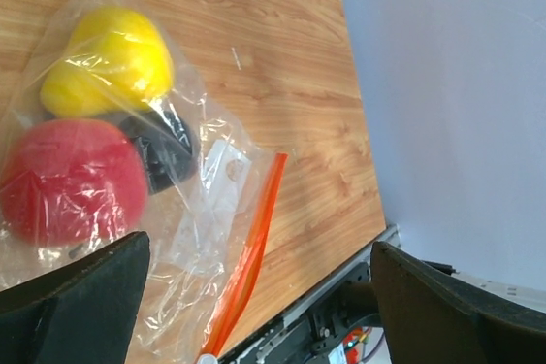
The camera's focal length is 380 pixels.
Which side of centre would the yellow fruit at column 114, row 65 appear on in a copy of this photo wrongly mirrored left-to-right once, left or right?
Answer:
Right
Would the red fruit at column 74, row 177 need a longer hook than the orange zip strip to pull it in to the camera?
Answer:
No
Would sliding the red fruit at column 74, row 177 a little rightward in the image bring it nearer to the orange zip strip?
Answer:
Yes
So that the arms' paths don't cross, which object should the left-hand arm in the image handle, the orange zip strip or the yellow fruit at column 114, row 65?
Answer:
The yellow fruit
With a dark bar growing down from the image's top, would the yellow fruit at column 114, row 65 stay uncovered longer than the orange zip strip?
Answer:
No
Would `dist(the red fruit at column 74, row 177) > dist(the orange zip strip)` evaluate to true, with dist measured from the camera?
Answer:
No
